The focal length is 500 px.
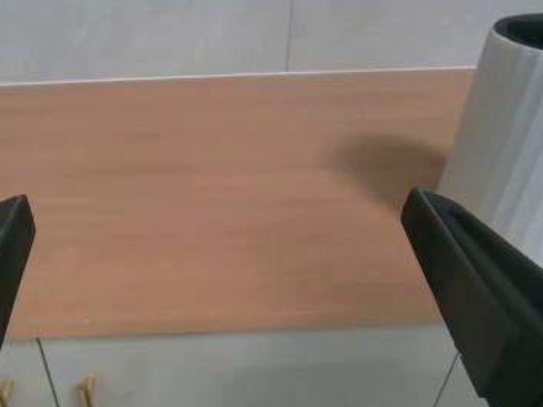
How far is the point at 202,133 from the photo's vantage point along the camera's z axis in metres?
0.71

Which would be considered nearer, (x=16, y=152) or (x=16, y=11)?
(x=16, y=152)

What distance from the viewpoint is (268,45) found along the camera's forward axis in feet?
3.00

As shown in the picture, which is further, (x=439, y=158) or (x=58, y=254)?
(x=439, y=158)

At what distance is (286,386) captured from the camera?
19.84 inches

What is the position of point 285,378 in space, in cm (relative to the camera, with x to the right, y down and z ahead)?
(1.2, 17.3, 49.4)

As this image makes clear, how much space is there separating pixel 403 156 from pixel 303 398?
1.115ft

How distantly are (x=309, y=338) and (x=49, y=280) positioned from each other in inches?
9.63

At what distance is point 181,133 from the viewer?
0.70 meters

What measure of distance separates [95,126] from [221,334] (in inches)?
16.52

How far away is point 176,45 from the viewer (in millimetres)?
874

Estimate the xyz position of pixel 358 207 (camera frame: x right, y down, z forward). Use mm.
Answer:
(93, 5, 577)

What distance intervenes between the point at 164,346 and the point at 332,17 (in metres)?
0.69

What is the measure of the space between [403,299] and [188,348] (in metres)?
0.19

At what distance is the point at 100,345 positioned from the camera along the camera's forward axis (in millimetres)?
414

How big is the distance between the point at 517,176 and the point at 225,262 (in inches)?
10.17

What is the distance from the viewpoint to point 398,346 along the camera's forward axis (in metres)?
0.49

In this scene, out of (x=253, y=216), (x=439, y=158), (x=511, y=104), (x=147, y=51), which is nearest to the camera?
(x=511, y=104)

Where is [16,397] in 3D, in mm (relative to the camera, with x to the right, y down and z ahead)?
(-245, 187, 438)

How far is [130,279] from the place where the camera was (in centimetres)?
44.1

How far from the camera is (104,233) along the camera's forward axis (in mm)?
496

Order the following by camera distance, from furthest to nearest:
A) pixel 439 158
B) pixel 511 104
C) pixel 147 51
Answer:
1. pixel 147 51
2. pixel 439 158
3. pixel 511 104

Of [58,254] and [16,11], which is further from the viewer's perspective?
[16,11]
